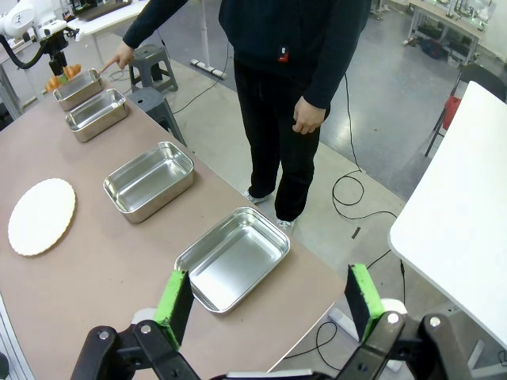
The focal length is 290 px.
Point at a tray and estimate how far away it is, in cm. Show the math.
Pixel: (155, 177)
Edges: (115, 205), (187, 156)
Size in the image = sqrt((187 - 115)^2 + (205 - 156)^2) = 87 px
Real size: about 19.1 cm
Depth = focal length * real size / size in the image = 290 * 19.1 / 87 = 63.7 cm
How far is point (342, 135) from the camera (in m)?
2.03
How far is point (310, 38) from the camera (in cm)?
64.6
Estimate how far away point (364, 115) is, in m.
2.17
